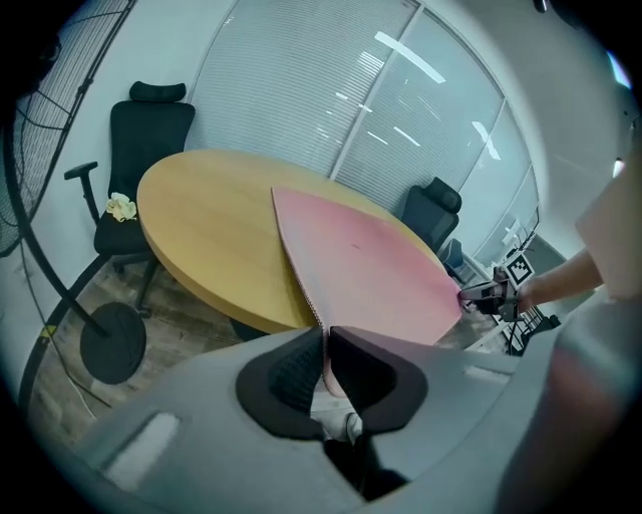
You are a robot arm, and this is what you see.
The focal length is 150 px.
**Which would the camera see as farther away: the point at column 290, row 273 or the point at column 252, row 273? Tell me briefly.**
The point at column 290, row 273 is deeper.

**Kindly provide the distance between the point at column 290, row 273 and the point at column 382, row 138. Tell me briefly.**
roughly 1099 mm

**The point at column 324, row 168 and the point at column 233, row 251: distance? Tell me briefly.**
Close to 960 mm.

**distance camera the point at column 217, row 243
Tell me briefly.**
It's roughly 135 mm from the lens.

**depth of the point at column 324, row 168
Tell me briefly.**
Estimated at 909 mm.

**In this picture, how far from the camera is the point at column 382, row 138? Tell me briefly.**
800 mm or so.

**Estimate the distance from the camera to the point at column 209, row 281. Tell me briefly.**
Estimated at 104 mm.

